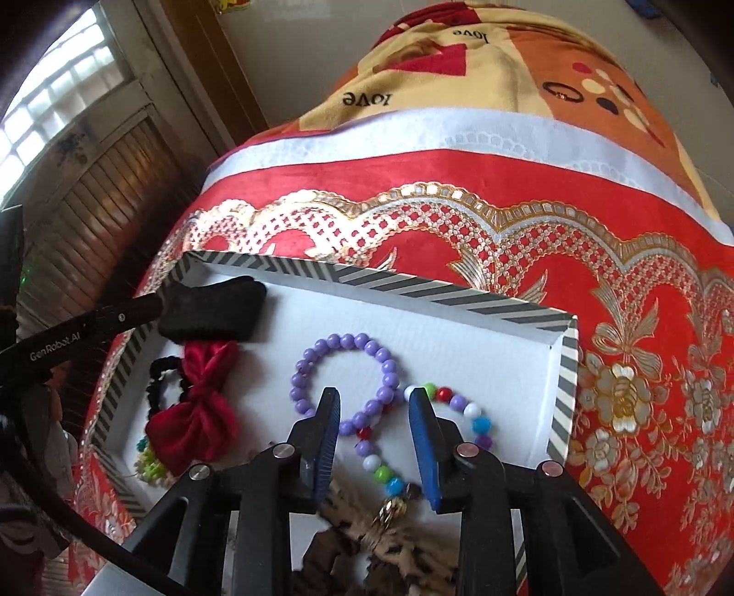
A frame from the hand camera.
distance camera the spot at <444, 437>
around 8.4 cm
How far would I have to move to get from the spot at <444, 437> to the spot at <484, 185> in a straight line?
around 17.5 cm
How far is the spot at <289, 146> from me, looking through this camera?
around 24.7 cm
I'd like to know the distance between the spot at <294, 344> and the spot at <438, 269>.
around 11.0 cm
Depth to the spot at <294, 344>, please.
around 19.1 cm
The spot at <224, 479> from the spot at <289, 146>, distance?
around 29.9 cm
